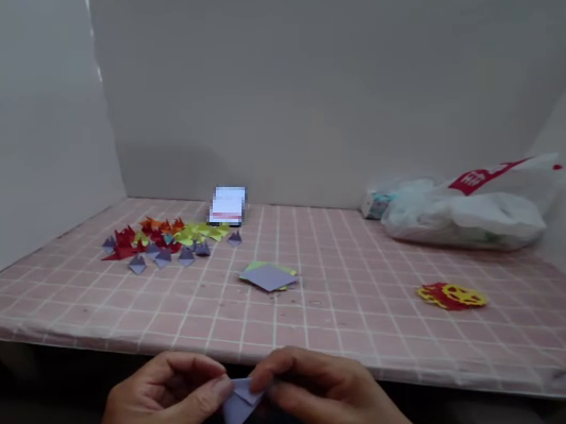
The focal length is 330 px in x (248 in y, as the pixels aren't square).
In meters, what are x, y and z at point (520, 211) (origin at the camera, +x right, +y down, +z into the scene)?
(0.399, 0.012, 0.673)

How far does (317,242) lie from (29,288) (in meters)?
0.527

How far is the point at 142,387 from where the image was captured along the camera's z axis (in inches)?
6.82

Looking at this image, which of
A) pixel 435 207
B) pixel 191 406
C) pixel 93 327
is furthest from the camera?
pixel 435 207

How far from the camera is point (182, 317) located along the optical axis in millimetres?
395

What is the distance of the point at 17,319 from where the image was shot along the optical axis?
347 millimetres

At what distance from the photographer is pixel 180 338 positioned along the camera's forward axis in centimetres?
35.2

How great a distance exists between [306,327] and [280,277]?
5.17 inches

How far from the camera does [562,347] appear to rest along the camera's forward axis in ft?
1.432

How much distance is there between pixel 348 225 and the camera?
0.820 m

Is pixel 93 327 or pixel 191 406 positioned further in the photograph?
pixel 93 327

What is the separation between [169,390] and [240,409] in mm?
54

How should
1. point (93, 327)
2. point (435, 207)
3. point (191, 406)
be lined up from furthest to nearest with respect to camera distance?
point (435, 207) > point (93, 327) > point (191, 406)

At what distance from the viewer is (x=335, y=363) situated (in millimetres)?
204

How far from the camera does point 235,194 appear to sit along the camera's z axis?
2.730 feet

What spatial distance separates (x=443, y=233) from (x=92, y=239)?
26.97 inches

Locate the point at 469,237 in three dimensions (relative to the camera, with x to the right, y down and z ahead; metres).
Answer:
(0.350, 0.076, 0.715)

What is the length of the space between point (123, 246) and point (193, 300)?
23.0cm

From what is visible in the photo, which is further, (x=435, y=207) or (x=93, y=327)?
(x=435, y=207)

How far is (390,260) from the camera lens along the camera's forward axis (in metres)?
0.648

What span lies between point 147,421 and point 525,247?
0.821 meters

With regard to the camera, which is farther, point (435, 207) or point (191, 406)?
point (435, 207)

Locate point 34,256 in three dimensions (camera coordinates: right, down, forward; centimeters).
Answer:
(-44.6, 9.7, 52.3)
